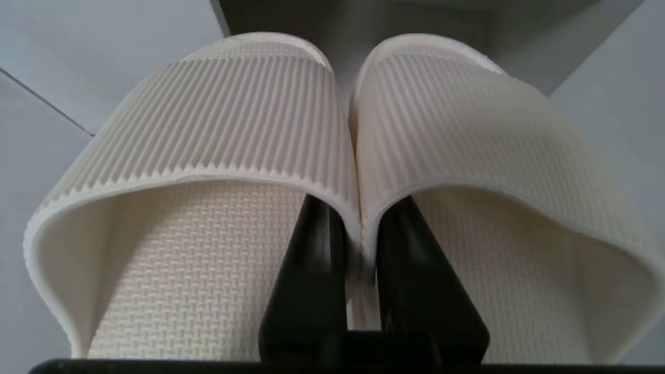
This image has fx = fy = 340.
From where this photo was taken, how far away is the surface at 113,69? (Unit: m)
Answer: Maybe 0.315 meters.
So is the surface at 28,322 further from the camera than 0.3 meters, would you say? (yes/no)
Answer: yes
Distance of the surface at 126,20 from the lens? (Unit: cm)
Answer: 25.6 centimeters, roughly.
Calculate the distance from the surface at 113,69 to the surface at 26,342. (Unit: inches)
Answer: My estimate is 18.1 inches.
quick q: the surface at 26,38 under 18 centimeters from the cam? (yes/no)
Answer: no
